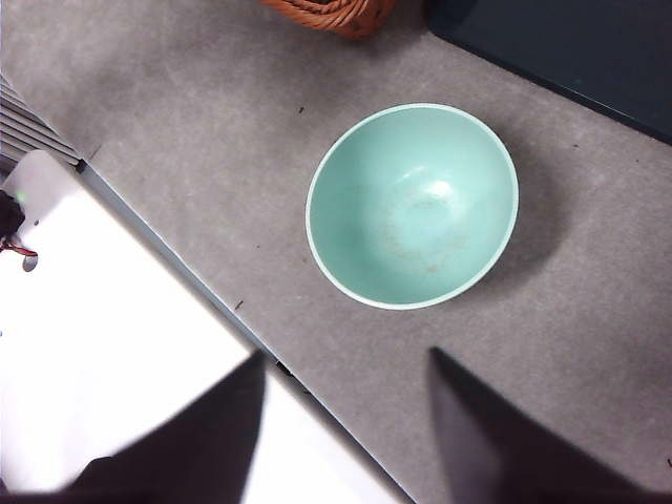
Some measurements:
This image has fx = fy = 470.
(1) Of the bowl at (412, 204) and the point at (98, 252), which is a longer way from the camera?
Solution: point at (98, 252)
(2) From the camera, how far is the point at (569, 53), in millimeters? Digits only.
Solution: 301
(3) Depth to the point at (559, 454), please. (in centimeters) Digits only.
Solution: 7.4
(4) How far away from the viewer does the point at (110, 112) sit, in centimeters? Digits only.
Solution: 44.5
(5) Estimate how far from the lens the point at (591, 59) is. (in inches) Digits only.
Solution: 11.6
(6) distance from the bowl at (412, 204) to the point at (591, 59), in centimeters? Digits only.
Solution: 14.1
